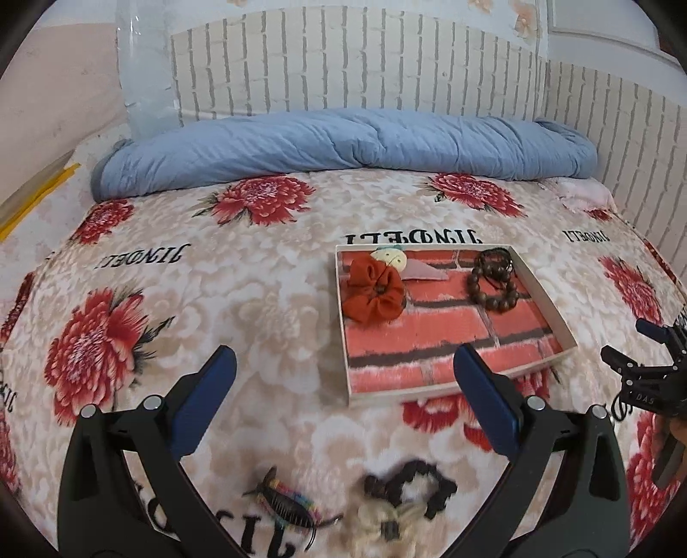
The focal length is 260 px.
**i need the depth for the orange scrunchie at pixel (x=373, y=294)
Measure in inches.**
13.0

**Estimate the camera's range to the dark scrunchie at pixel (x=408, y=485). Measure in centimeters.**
18.9

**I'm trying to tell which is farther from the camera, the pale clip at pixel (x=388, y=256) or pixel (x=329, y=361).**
pale clip at pixel (x=388, y=256)

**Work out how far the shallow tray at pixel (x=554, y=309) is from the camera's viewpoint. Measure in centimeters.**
31.5

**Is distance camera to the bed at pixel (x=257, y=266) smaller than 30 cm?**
no

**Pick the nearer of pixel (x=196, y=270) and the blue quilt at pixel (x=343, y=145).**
pixel (x=196, y=270)

